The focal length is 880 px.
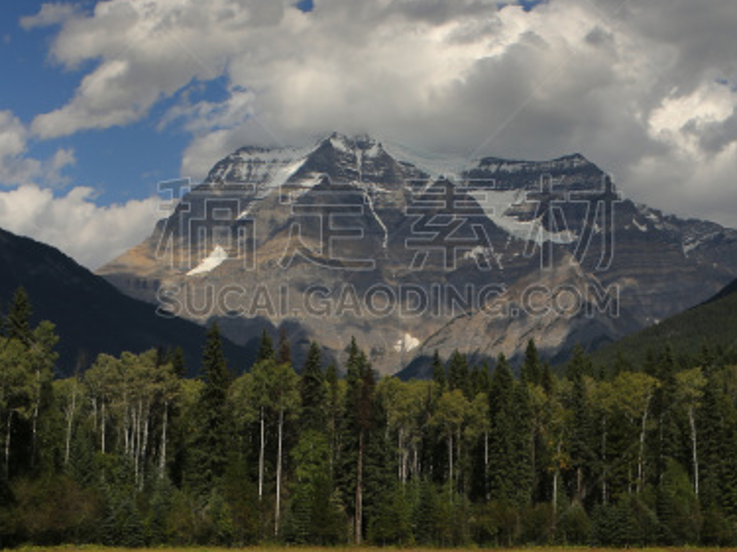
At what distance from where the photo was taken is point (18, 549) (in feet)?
213

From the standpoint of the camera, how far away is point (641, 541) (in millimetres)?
75329

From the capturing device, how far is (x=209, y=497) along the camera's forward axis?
264ft

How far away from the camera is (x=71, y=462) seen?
7982 cm

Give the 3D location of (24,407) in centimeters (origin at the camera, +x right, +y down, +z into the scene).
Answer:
(-3029, 1158, 7831)

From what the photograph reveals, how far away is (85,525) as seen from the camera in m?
72.3

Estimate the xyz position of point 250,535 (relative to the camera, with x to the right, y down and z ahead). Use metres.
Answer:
(-10.16, 22.46, 76.81)

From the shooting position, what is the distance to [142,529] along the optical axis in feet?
232

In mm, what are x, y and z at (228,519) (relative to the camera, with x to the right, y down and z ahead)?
(-11716, 20537, 74790)

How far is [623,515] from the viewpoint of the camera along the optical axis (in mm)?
75861

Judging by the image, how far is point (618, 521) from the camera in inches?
2975

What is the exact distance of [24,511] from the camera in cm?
6631
